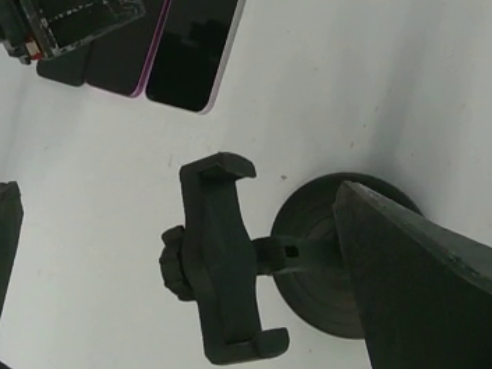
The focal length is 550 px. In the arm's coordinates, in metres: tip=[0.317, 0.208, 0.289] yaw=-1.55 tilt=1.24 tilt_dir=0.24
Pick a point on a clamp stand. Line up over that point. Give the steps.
Clamp stand: at (211, 262)
Spot straight below the gripper: (394, 249)
Offset right in the image ≈ -0.026 m
Offset up in the image ≈ -0.015 m
Image right, in the arm's axes = (cos(yaw), sin(yaw)) = (cos(-1.55), sin(-1.55)) = (0.021, -1.000)
Image up, in the arm's axes = (-sin(yaw), cos(yaw)) = (1.000, 0.021)
Move = offset right × image right + offset up × image up = -0.026 × (0.021, -1.000) + (-0.015) × (1.000, 0.021) = (-0.016, 0.026) m
Goal = tip + move = (0.317, 0.208) + (-0.016, 0.026) = (0.301, 0.234) m
Length of the move = √((-0.016)² + 0.026²) = 0.031 m
Lined up to begin with (within 0.02 m)? 0.031 ≥ 0.02, so no
